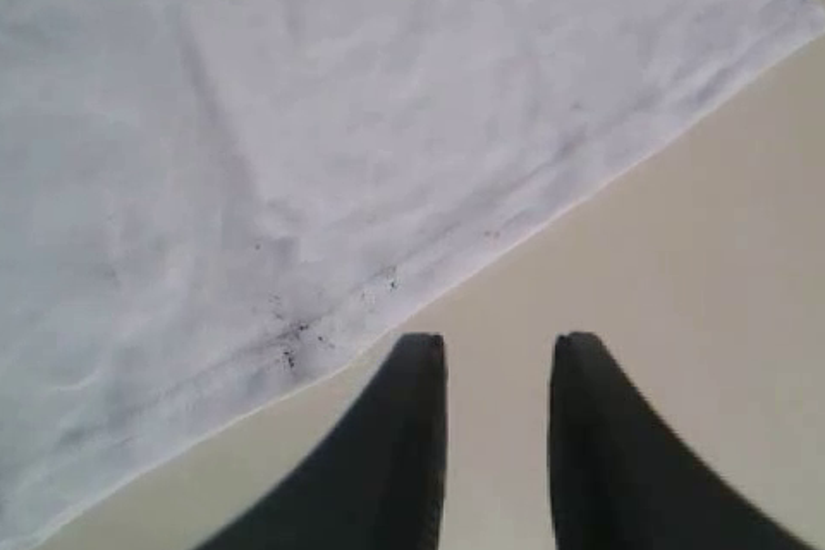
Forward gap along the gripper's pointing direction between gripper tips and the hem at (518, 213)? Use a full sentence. The axial distance from the jaws to the hem at (518, 213) is 19.5 cm.
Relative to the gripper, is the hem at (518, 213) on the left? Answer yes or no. No.
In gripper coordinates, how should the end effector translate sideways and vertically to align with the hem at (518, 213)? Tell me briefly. Move 1.0 cm to the right and 5.9 cm down.
